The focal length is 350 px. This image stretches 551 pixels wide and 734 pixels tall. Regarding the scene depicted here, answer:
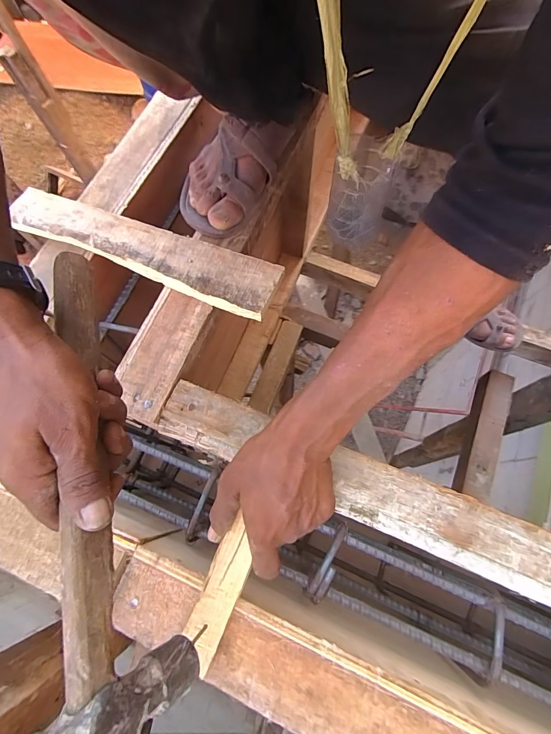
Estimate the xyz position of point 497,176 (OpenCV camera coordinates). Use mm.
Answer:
(127, -108, 197)

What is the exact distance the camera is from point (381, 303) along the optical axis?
246mm

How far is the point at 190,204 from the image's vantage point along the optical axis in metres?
0.43

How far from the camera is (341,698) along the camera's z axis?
27.3 cm

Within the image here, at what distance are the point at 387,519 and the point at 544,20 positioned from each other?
13.48 inches

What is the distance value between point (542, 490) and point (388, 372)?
111.6 centimetres

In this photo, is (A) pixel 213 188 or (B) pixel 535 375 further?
(B) pixel 535 375

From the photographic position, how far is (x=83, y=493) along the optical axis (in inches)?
7.87

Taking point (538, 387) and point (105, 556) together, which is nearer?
point (105, 556)

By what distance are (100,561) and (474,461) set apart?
0.70 metres

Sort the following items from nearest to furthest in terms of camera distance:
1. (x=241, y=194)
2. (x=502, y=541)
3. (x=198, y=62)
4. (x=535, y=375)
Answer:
(x=198, y=62)
(x=502, y=541)
(x=241, y=194)
(x=535, y=375)

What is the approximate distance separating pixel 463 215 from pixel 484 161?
0.099 feet

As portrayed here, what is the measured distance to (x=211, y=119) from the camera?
552mm

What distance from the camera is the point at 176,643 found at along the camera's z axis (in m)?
0.22

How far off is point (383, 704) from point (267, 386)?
56.3 cm

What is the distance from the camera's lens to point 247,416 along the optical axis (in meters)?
0.35

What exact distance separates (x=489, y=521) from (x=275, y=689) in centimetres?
22.7

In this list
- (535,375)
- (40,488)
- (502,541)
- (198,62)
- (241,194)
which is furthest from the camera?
(535,375)

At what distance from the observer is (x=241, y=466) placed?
0.956ft

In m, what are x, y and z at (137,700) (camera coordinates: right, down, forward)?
(-0.075, 0.180, 0.187)

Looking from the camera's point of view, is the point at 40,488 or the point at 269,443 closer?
the point at 40,488

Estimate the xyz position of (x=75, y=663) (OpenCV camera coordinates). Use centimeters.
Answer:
(-10.5, 15.5, 18.2)

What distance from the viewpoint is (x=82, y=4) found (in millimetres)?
165
